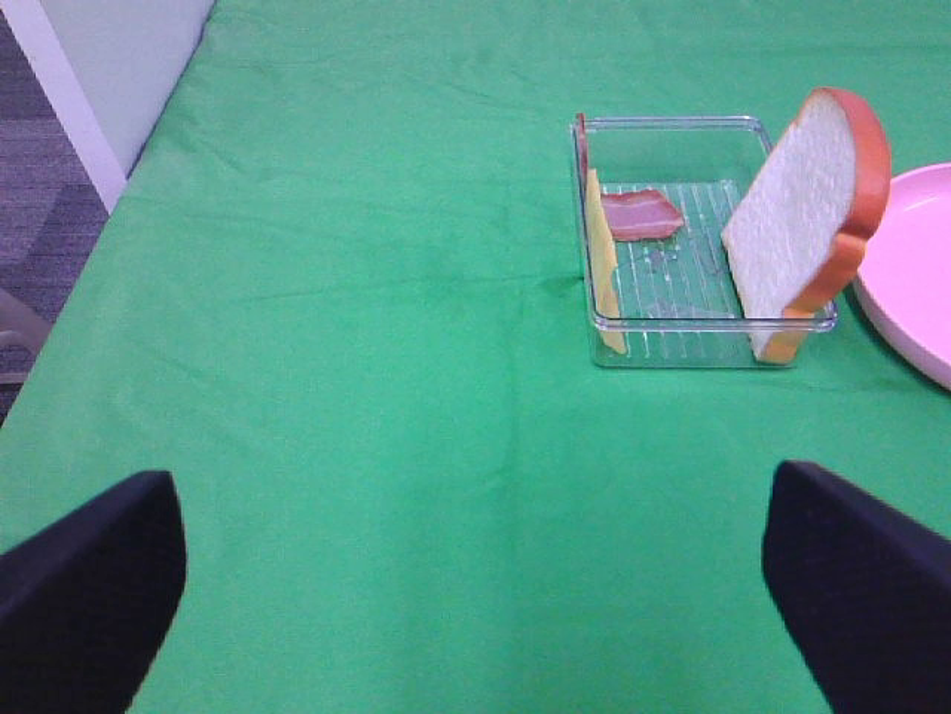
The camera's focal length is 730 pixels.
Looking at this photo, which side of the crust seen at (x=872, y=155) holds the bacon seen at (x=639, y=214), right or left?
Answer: Left.
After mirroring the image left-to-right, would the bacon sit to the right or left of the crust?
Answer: Right.
